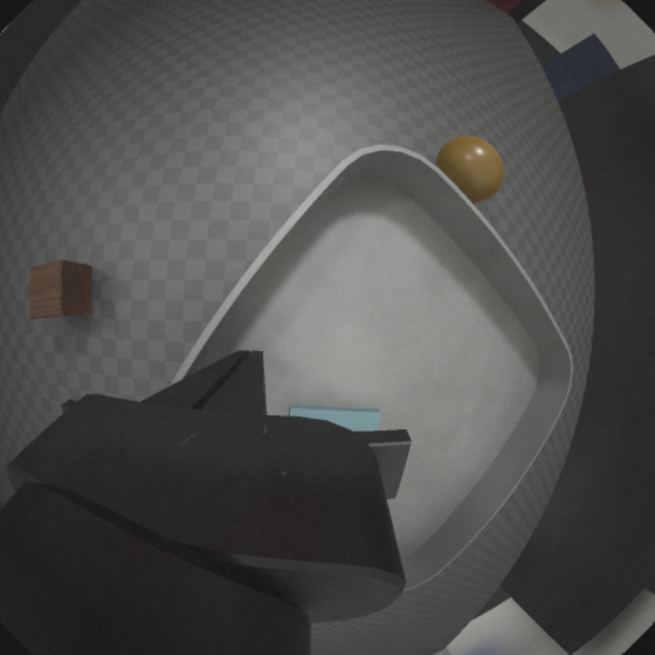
Prompt: How much distance separates the camera from the block at [60, 289], in centimetres? Format: JSON
Response: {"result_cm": 8.3}

Prompt: How far is the block at [60, 289] from the tray at [406, 339], in centimetres? Format: JSON
Response: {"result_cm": 18.3}

Prompt: Estimate how far from the lens point [381, 181] is. In centimetres, please. Format: JSON
Response: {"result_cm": 13.8}

